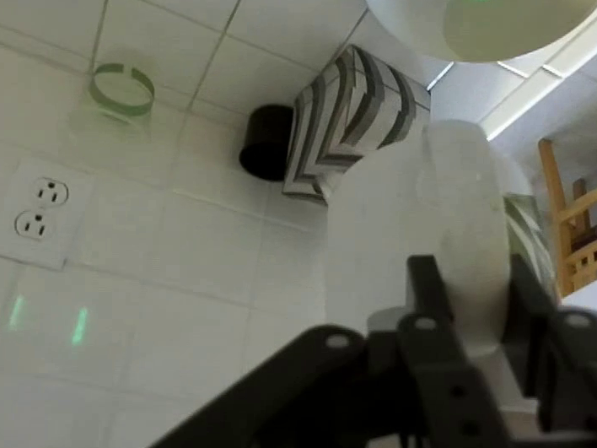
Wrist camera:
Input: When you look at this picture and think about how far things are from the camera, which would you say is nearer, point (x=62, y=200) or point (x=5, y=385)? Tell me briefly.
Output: Closer: point (x=5, y=385)
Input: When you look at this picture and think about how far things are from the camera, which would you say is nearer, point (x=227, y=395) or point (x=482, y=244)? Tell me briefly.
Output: Closer: point (x=227, y=395)
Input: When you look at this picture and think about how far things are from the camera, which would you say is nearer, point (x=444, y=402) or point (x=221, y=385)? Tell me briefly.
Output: Closer: point (x=444, y=402)
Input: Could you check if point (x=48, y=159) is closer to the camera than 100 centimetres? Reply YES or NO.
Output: YES
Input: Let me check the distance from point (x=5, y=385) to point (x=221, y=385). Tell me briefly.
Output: Looks like 18.6 centimetres.
